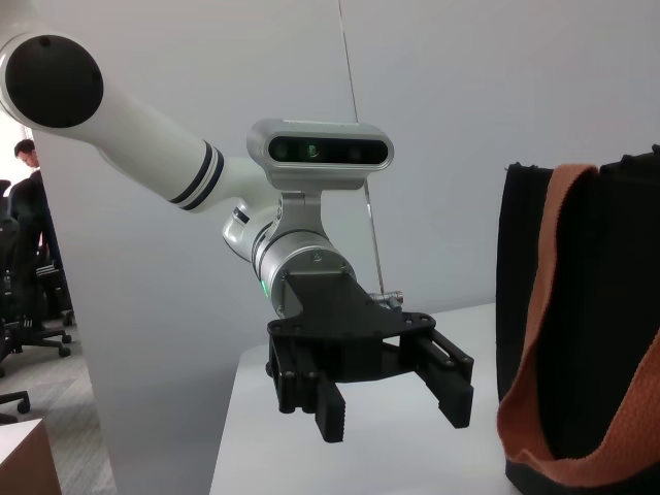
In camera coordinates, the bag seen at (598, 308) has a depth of 297 mm.
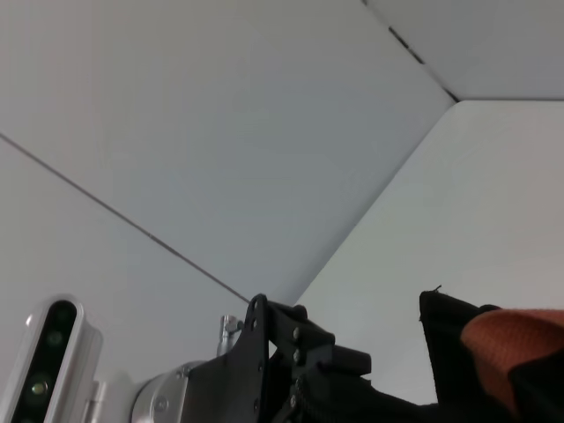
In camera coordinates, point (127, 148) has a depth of 622 mm.
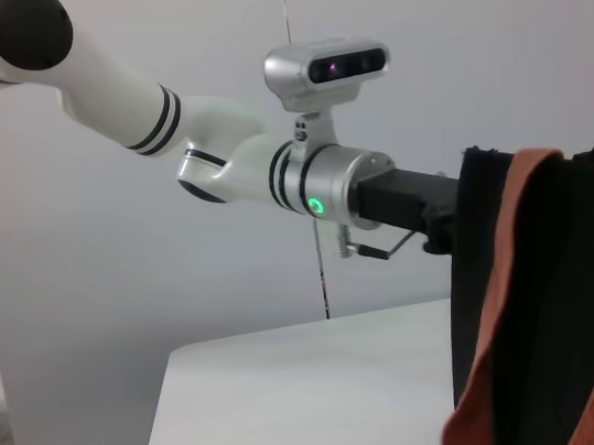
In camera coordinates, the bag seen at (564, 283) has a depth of 298 mm.
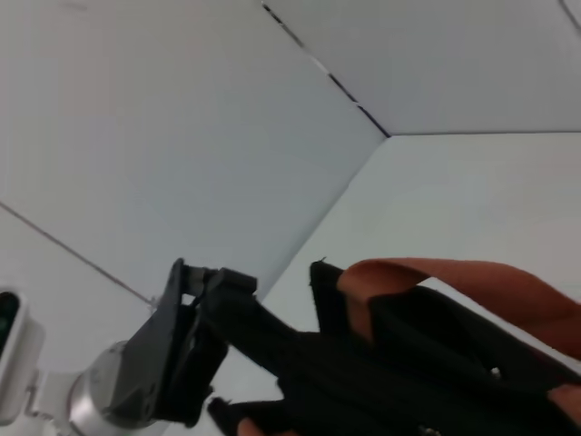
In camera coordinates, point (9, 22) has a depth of 616 mm.
